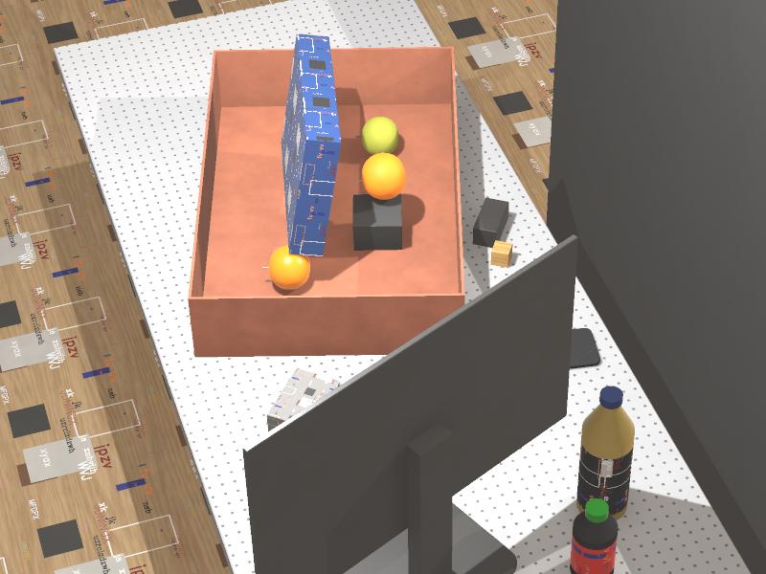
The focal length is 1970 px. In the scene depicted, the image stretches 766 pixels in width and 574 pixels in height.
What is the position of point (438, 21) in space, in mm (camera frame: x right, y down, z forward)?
(134, -649, 4811)

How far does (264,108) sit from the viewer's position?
335.4cm

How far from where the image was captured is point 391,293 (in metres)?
3.016

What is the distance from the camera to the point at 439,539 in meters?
2.545

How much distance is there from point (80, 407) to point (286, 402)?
135.8 cm

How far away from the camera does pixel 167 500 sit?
3713 millimetres

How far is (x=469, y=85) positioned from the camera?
15.167 ft

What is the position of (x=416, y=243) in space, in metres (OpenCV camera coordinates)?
(0.052, -0.069, 3.098)

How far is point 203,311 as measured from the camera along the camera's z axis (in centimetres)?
286.3

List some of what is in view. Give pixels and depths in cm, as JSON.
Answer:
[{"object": "bottle", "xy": [594, 540], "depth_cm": 254.5}]

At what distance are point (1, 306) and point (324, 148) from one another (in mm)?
1444

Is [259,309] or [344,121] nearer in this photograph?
[259,309]

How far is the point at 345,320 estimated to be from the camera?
2875 millimetres

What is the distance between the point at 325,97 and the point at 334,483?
80.3 cm

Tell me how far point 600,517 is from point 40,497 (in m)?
1.514

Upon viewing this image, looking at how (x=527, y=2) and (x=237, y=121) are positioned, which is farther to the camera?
(x=527, y=2)

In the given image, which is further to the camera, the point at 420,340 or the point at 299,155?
the point at 299,155

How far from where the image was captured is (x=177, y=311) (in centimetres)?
300.0
